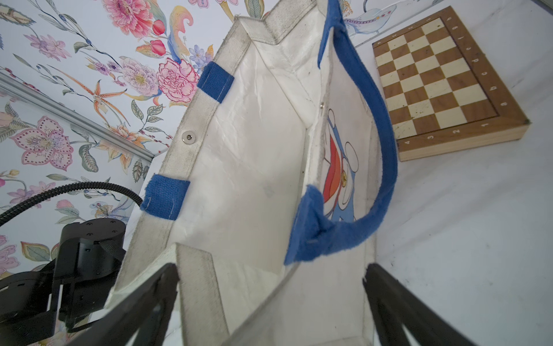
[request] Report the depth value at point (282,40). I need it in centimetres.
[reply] 22.3 centimetres
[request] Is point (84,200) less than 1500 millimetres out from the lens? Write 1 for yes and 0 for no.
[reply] 1
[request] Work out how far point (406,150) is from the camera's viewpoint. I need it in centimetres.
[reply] 26.8 centimetres
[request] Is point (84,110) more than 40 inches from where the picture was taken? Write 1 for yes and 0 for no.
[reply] 0
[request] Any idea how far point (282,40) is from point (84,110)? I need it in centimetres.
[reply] 86.1 centimetres
